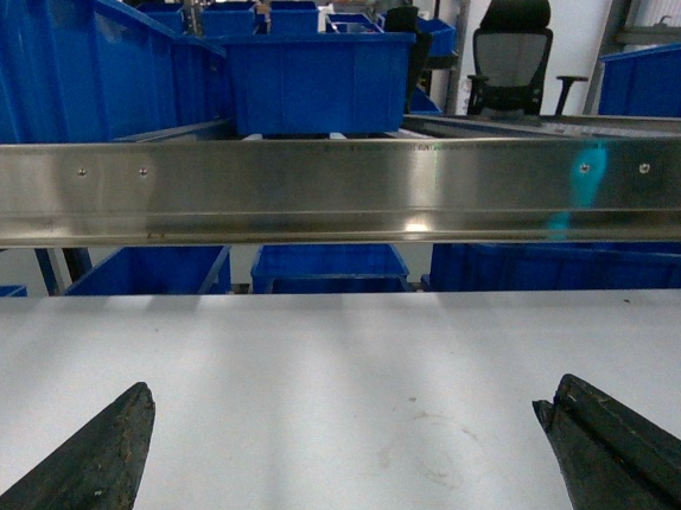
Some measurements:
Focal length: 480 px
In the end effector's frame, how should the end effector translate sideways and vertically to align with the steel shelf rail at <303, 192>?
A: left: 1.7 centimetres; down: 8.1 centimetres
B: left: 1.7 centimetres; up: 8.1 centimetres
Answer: A: left: 1.7 centimetres; down: 8.1 centimetres
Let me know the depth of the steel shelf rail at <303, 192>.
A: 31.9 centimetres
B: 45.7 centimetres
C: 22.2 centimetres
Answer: B: 45.7 centimetres
